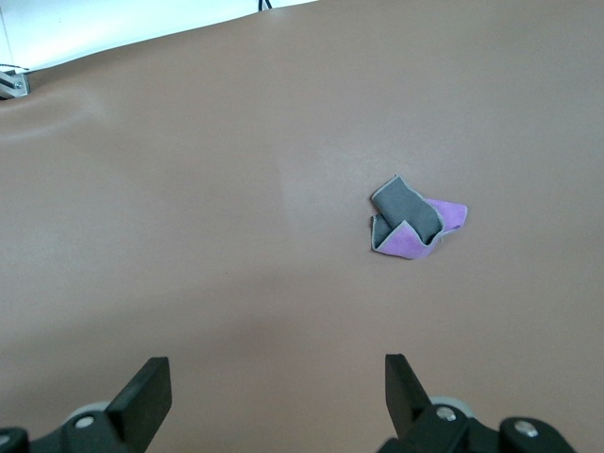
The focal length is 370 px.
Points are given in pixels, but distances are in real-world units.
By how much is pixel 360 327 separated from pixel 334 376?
0.099 metres

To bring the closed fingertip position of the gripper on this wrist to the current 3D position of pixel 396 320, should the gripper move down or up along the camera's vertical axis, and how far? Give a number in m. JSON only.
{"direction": "down", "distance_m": 0.103}

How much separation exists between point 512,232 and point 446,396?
0.312 m

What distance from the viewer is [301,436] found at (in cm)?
64.8

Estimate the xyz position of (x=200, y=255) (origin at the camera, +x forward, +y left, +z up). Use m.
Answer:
(0.649, 0.184, -0.048)

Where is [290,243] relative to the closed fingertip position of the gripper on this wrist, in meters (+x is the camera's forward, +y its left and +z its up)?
(0.482, 0.014, 0.032)

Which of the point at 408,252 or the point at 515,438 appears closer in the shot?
the point at 515,438

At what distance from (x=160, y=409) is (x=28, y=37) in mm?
786

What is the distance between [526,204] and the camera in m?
0.636

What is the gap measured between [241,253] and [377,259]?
24.0 centimetres

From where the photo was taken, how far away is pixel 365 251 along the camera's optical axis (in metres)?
0.645

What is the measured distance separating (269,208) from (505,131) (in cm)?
43.4

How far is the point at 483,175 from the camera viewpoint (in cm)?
63.7

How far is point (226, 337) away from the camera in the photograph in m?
0.650

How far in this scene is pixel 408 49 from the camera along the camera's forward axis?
63.4cm

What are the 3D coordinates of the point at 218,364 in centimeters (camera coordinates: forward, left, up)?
(65.0, 15.3, -24.4)

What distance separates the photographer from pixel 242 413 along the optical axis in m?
0.650

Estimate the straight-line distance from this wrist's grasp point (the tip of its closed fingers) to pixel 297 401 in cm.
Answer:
54.5

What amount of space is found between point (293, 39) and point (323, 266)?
40.3 centimetres

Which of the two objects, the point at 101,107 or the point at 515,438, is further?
the point at 101,107

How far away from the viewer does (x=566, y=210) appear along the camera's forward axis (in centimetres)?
63.4

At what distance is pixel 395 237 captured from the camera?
1.985ft

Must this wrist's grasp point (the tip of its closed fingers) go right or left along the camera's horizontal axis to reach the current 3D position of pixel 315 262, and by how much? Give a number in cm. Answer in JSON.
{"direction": "right", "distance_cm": 3.1}

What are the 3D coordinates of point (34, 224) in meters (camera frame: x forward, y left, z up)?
(0.652, 0.487, 0.007)

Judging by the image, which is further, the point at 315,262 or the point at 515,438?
the point at 315,262
